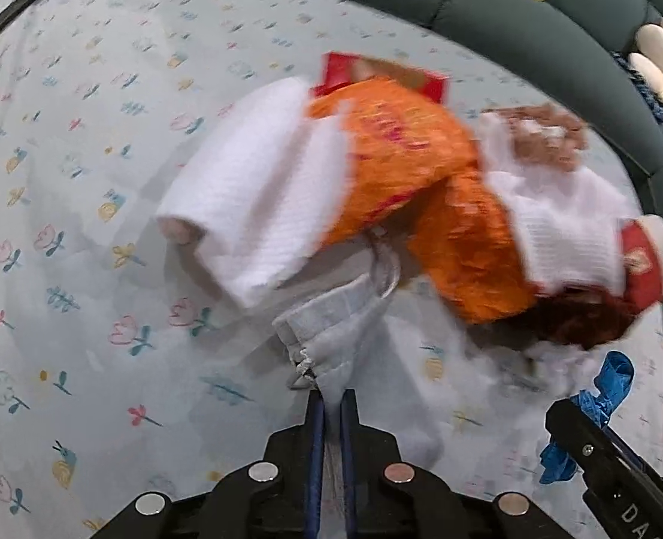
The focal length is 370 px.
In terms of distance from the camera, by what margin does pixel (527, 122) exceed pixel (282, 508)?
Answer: approx. 5.5 inches
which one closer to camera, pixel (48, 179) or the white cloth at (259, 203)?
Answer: the white cloth at (259, 203)
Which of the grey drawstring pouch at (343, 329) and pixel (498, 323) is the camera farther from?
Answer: pixel (498, 323)
